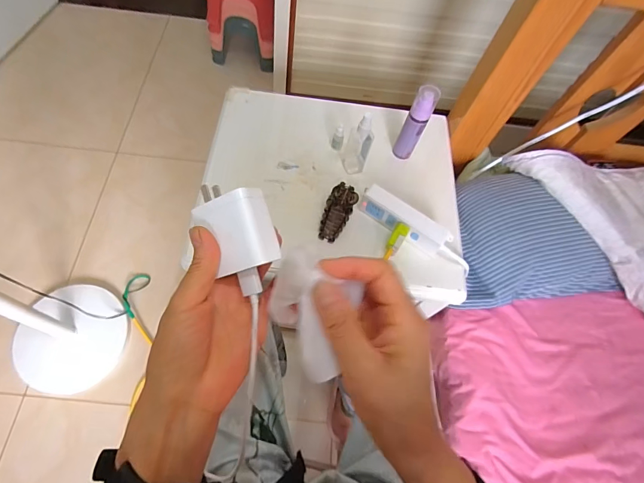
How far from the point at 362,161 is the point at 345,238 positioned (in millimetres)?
162

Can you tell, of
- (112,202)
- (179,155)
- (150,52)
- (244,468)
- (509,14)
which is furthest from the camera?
(150,52)

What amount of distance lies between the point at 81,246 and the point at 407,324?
1113 mm

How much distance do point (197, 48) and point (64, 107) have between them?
550 mm

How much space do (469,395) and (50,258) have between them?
1.098 m

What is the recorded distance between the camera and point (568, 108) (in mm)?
734

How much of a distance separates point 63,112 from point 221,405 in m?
1.367

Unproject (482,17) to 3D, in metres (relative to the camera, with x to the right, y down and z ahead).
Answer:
(0.398, -0.560, 0.950)

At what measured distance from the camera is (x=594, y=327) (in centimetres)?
76.9

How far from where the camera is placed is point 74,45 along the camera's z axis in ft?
4.229

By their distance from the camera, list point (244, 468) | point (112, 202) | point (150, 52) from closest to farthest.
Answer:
point (244, 468), point (112, 202), point (150, 52)

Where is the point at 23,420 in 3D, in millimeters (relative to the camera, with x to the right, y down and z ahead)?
(-733, 438, 849)

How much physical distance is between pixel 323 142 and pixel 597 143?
1.976 ft

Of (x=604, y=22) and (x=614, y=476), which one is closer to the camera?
(x=614, y=476)

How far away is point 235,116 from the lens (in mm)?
720

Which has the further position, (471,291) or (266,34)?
(266,34)

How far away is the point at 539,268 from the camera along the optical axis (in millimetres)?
709

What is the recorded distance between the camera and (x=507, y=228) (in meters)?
0.718

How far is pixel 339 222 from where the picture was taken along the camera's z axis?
2.066ft

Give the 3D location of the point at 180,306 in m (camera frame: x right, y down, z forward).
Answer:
(-0.094, 0.043, 0.236)

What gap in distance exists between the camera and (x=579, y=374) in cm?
71.3

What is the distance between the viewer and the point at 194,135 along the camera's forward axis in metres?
1.283

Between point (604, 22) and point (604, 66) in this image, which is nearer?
point (604, 66)
